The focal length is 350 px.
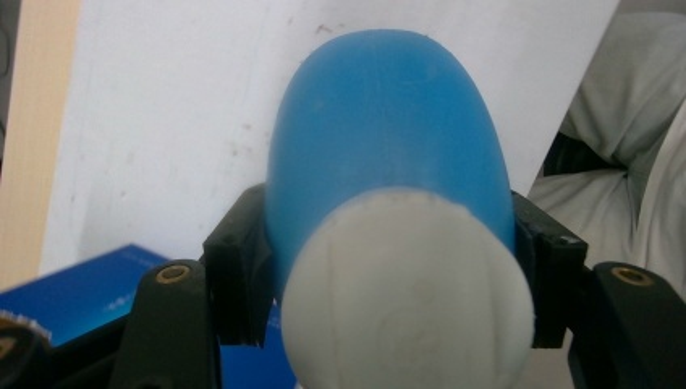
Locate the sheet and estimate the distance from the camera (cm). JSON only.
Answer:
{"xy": [162, 98], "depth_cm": 37.5}

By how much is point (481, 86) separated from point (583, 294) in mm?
291

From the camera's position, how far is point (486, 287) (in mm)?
61

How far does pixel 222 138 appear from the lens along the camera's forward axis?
37.3 cm

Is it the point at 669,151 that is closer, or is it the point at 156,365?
the point at 156,365

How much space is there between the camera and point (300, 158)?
8.1 centimetres

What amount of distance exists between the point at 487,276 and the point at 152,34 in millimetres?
418

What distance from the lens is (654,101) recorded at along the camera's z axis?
40.8 cm

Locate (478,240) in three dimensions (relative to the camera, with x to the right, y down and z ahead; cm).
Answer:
(2.4, 0.8, 6.3)

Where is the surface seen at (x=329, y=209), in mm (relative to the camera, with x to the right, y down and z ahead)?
(-3, 3, 73)

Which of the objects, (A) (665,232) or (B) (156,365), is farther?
(A) (665,232)

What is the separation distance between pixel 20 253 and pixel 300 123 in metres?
0.548

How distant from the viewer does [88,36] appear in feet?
1.232

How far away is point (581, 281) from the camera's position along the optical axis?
0.074m

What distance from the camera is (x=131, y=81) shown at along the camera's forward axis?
37.7cm

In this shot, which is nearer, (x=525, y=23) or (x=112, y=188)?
(x=525, y=23)

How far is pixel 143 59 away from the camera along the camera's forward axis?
1.215 feet

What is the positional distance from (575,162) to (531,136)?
283 millimetres
